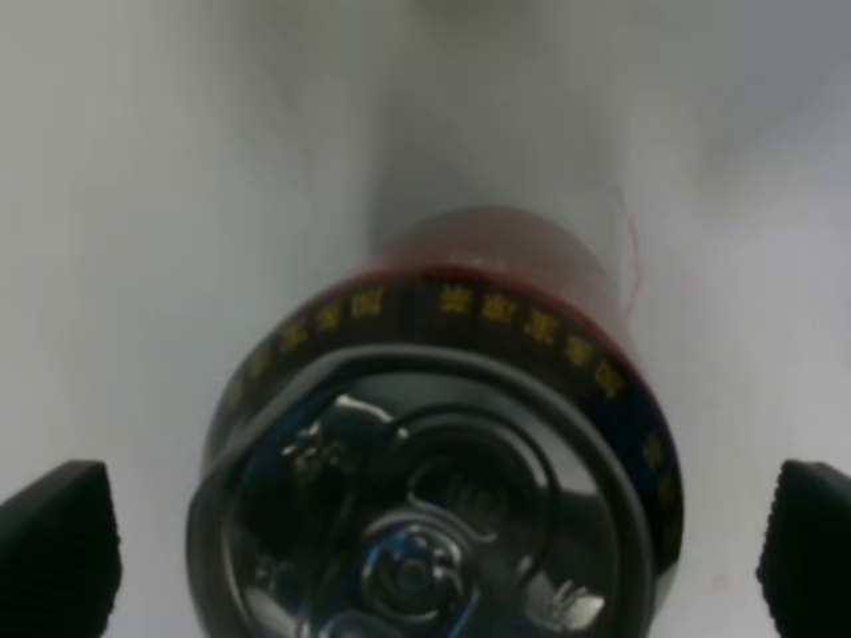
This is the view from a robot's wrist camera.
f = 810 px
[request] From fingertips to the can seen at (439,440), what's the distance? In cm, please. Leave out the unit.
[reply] 3.4
